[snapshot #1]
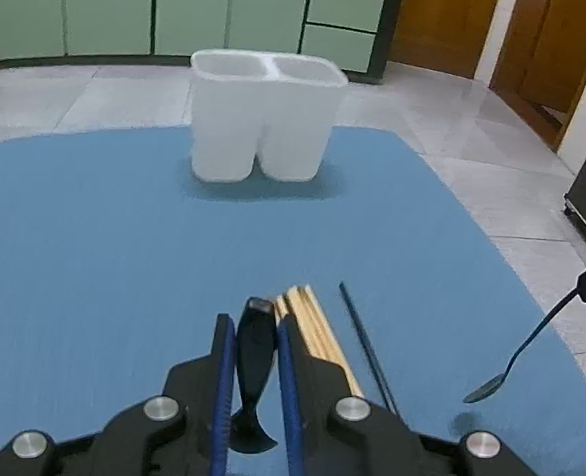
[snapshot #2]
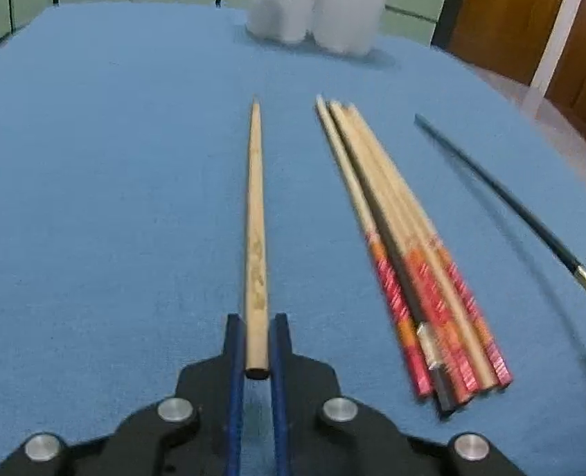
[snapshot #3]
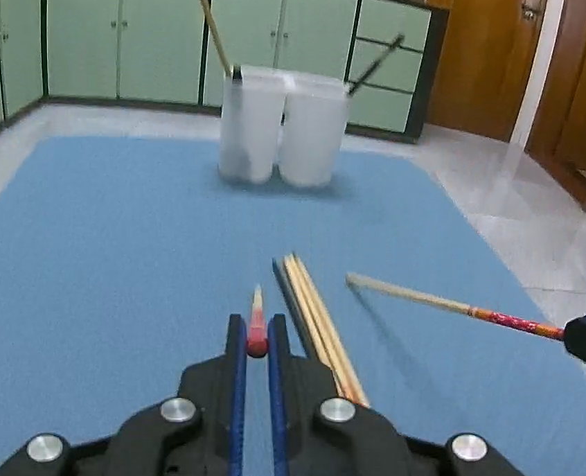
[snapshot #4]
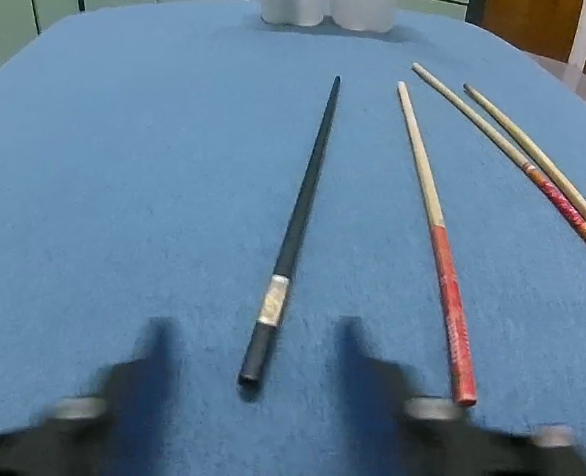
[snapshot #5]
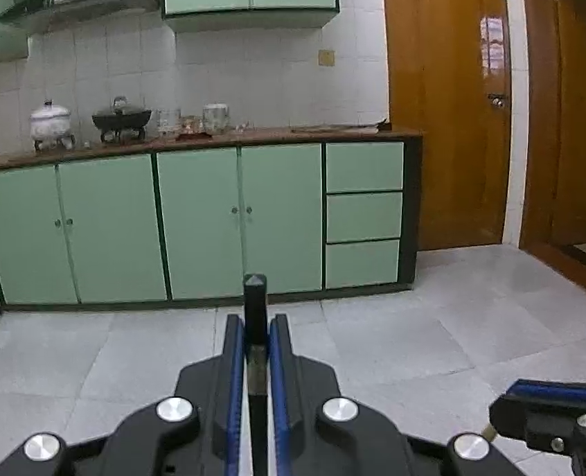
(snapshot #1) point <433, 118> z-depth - 198.5 centimetres
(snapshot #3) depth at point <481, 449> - 6.8 centimetres
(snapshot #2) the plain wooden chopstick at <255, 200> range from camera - 18.7 centimetres
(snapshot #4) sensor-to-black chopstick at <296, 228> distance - 16.7 centimetres
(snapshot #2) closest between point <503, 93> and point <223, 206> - point <223, 206>
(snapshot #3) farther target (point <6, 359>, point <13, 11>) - point <13, 11>
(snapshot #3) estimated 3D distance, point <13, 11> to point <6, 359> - 206.1 centimetres
